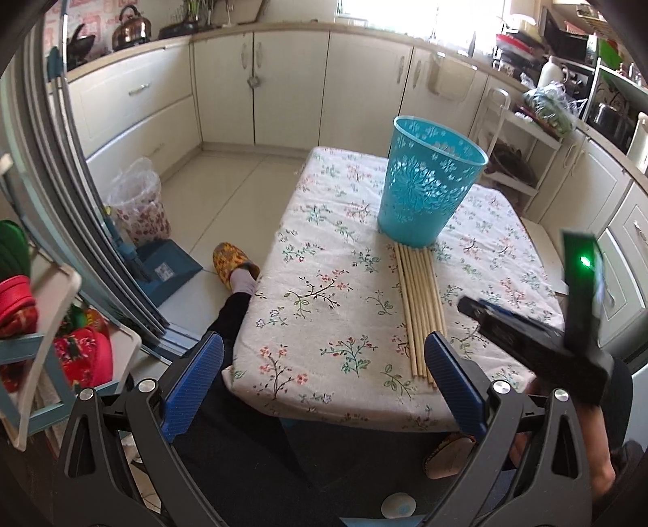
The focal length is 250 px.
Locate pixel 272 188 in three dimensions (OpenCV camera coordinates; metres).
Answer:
(-0.239, -0.362, 1.153)

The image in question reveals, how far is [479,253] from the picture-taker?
36.7cm

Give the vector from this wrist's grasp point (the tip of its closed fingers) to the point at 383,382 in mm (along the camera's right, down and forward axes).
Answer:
(62, 83, 93)

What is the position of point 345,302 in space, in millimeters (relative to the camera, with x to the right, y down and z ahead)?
(27, 44, 285)

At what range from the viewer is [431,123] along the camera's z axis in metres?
0.309

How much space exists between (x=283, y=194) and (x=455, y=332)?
1.018 metres

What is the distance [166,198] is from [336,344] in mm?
1222

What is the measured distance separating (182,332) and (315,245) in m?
0.586

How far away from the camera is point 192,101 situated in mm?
1064

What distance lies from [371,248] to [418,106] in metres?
1.015

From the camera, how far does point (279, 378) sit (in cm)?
21.6

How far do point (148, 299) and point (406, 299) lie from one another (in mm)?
627

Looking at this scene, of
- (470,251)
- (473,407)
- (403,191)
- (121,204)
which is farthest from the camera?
(121,204)

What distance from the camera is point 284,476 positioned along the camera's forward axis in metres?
0.189

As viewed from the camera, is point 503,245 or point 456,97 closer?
point 503,245

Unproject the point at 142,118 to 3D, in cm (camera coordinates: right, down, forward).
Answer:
(-82.9, -67.0, 77.6)

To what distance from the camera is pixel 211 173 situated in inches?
47.70

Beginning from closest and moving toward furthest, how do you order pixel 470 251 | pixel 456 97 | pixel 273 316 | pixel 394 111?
pixel 273 316, pixel 470 251, pixel 456 97, pixel 394 111

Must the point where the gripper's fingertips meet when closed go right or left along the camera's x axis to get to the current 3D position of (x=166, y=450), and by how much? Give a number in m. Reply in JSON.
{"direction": "left", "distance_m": 0.039}

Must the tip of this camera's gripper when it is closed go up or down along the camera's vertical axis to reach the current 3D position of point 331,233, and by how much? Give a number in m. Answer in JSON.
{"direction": "up", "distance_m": 0.078}

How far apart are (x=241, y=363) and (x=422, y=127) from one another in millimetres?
393

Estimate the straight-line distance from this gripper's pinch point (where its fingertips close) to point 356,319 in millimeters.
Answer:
148

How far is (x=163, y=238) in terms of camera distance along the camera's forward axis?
0.861 m

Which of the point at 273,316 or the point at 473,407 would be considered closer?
the point at 473,407

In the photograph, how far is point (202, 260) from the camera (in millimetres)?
848

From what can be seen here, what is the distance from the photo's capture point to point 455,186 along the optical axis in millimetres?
258

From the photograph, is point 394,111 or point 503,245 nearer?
point 503,245
